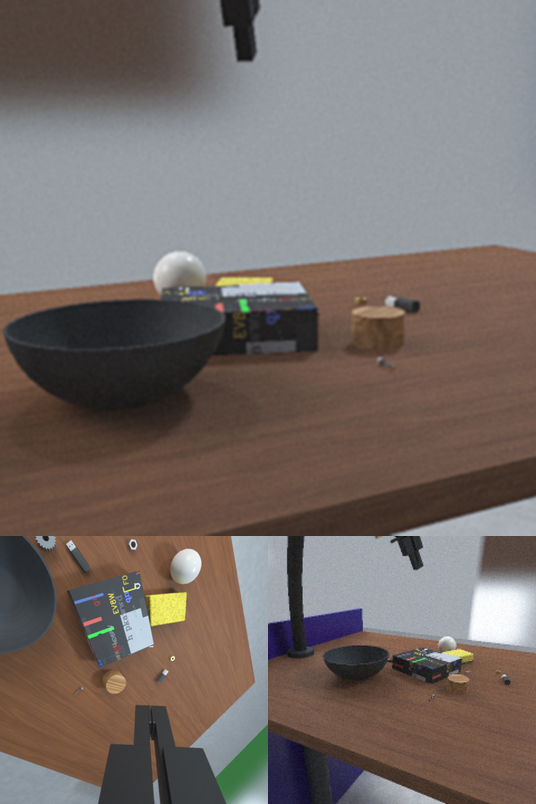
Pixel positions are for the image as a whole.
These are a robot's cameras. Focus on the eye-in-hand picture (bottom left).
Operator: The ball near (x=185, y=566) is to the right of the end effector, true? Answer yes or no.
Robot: yes
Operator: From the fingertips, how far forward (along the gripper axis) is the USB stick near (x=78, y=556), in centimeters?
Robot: about 25.1 centimeters
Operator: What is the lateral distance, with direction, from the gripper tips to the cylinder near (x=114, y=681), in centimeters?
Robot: 7.0 centimeters left
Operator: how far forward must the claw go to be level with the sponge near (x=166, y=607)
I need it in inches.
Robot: about 12.4 inches
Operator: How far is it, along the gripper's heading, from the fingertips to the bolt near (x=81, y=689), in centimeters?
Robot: about 24.0 centimeters
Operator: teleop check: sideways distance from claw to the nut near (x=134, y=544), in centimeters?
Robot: 2.1 centimeters left
